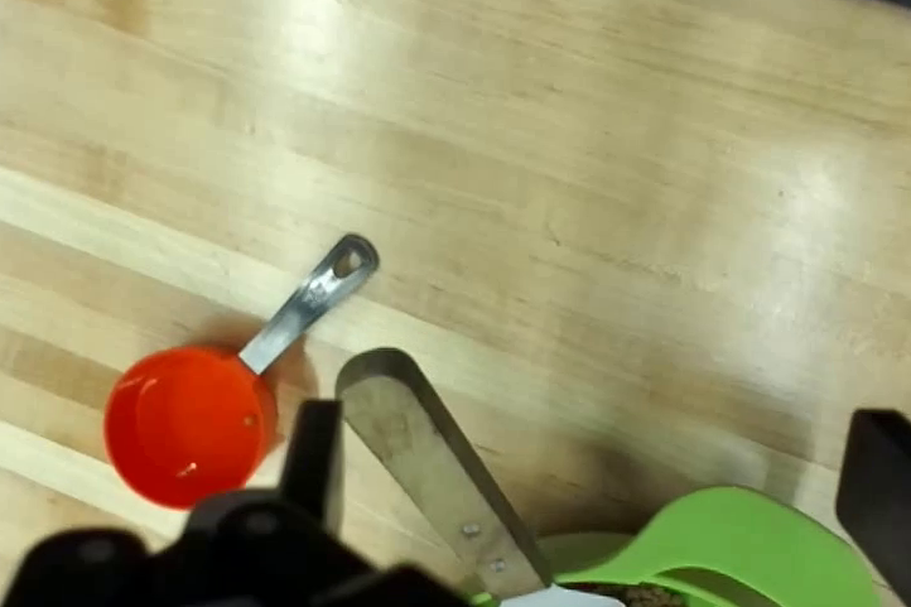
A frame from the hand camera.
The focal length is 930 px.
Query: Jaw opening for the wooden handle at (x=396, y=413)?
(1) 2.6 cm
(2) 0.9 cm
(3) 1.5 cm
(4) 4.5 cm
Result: 1
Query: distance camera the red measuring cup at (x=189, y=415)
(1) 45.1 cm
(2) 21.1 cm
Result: 1
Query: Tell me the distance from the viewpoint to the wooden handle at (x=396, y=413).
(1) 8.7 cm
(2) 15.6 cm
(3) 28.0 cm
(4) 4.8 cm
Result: 3
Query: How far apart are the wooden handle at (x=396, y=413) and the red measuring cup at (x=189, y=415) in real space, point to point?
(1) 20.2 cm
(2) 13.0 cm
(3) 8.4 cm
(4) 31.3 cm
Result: 1
